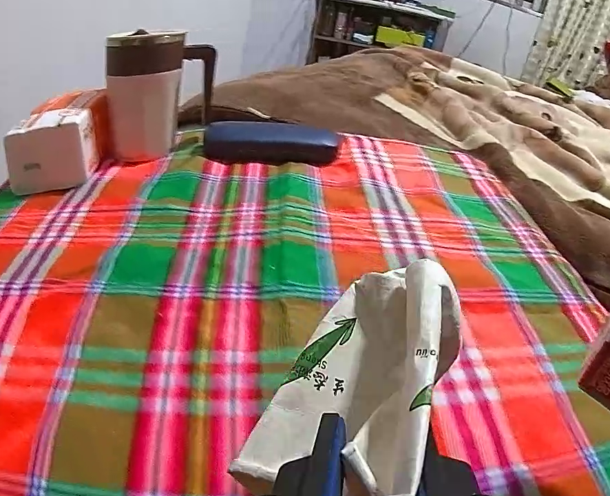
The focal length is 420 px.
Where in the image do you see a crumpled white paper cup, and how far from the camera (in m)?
(376, 377), 0.107 m

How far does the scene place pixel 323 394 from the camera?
0.108 metres

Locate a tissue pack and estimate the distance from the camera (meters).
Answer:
(53, 153), 0.347 meters

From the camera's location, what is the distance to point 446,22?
2.158m

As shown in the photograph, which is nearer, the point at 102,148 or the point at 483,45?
the point at 102,148

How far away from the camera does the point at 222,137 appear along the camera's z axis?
1.419 feet

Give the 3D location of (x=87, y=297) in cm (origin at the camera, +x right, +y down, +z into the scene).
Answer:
(-14.4, 2.7, 25.2)

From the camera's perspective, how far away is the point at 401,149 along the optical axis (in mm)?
506

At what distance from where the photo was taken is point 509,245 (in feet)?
1.163

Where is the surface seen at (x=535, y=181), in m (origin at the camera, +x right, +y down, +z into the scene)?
(0.386, -0.126, 0.642)

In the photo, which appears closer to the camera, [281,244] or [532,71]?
[281,244]

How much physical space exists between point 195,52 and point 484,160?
474 millimetres

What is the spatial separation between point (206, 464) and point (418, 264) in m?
0.131

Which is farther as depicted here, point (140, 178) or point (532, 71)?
point (532, 71)

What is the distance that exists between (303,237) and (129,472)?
209 mm

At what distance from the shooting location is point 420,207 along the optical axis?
391mm

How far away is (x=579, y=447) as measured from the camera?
7.23 inches

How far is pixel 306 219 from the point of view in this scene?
0.343 m

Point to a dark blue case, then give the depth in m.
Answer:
(270, 143), 0.435 m

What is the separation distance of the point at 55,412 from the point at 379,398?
0.581 feet

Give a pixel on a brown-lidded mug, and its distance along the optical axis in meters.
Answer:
(142, 102), 0.394 meters

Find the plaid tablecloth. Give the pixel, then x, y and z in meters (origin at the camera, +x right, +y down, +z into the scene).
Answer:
(108, 315), at (-0.123, 0.037, 0.241)
